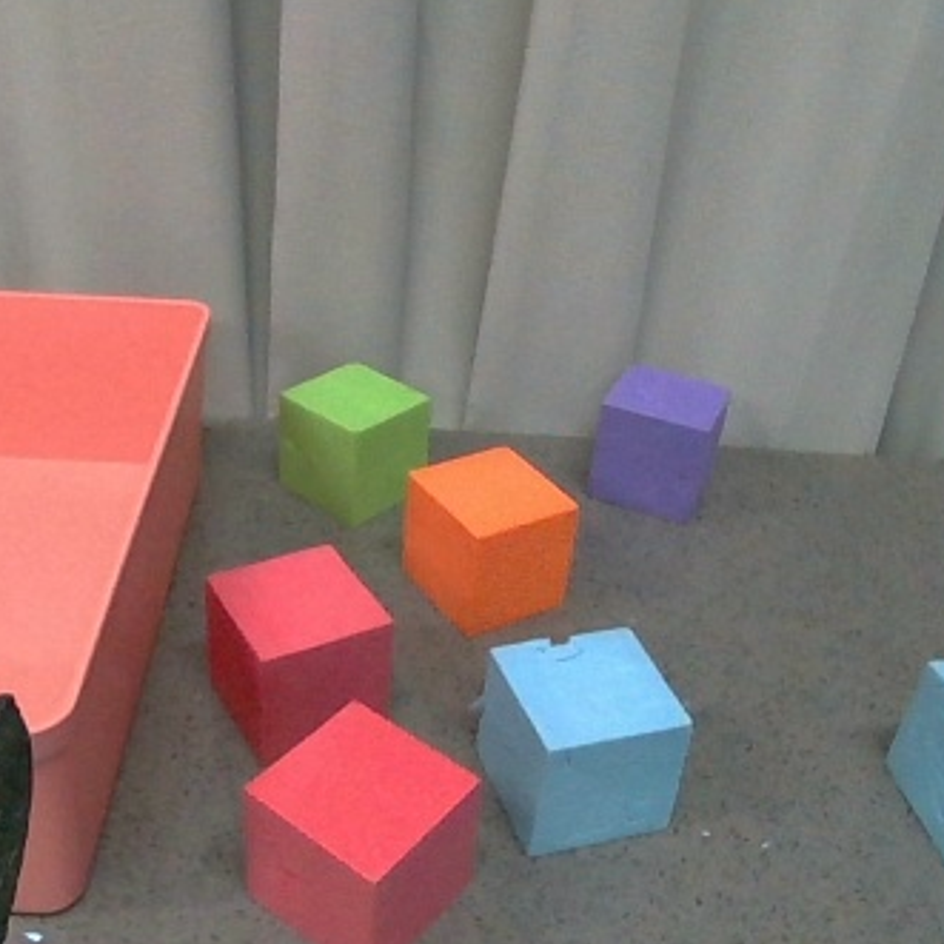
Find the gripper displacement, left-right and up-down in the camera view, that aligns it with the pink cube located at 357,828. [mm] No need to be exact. 21 millimetres to the left; 206 millimetres down.
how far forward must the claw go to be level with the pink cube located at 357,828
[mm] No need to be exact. Approx. 199 millimetres.
